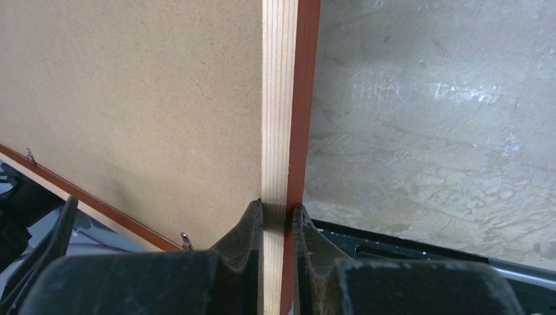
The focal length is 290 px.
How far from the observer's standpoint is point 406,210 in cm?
27.0

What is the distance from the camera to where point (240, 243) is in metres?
0.089

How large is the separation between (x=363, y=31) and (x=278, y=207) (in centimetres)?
14.4

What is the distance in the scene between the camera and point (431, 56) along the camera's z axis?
192 mm

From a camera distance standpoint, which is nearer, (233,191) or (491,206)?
(233,191)

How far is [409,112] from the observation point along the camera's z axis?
218 mm

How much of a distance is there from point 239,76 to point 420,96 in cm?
14.3

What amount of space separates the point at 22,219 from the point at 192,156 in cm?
44.0

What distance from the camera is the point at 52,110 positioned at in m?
0.259

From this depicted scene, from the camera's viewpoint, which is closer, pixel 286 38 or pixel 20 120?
pixel 286 38

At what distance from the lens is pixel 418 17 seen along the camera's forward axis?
18.3cm

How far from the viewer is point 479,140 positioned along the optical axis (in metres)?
0.211

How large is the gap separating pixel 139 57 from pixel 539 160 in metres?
0.285

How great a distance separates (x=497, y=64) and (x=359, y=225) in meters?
0.188

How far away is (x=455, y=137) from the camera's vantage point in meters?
0.217

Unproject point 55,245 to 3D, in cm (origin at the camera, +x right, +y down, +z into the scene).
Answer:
(-15.4, 6.1, 19.7)

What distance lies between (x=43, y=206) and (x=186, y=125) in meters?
0.448

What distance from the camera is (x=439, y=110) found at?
0.210m

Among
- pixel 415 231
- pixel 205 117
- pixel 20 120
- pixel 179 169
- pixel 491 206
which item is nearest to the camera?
pixel 205 117

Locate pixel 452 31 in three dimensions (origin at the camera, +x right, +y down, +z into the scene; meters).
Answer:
(0.112, -0.081, 0.180)

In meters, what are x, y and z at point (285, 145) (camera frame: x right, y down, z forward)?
(0.003, -0.005, 0.114)

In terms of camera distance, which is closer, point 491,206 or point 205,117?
point 205,117

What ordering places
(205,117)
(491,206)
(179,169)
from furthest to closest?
(491,206) → (179,169) → (205,117)
